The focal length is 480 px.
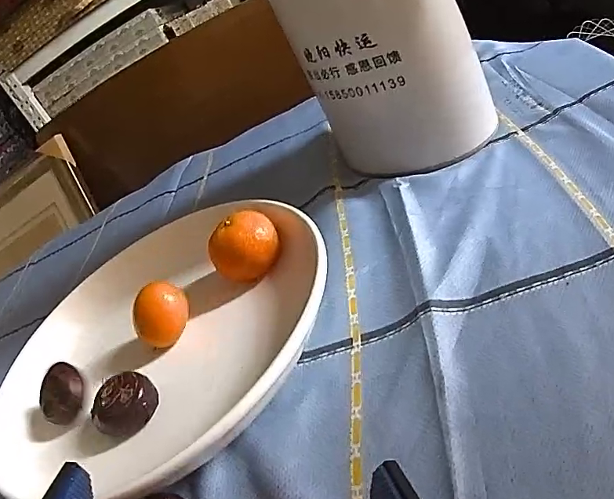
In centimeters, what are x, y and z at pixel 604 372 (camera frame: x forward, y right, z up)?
(16.9, 12.6, -4.3)

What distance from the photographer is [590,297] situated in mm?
202

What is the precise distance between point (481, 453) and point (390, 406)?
1.94 inches

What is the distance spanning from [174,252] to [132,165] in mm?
902

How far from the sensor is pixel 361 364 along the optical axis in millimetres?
232

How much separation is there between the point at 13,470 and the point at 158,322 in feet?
0.431

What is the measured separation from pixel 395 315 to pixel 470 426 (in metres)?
0.081

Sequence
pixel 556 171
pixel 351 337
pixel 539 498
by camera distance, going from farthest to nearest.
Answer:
pixel 556 171 > pixel 351 337 > pixel 539 498

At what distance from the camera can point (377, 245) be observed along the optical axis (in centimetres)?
30.5

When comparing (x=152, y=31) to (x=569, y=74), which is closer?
(x=569, y=74)

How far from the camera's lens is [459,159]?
35.2 cm

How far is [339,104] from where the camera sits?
14.10 inches

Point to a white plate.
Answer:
[276, 351]

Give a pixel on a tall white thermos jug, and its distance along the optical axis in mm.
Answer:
[372,21], 303 mm

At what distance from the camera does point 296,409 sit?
0.733ft

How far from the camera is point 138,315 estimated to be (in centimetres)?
28.8

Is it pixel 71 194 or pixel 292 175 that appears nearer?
pixel 292 175

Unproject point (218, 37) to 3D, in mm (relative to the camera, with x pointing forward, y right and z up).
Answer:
(1063, -189, 513)

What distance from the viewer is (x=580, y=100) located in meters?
0.335
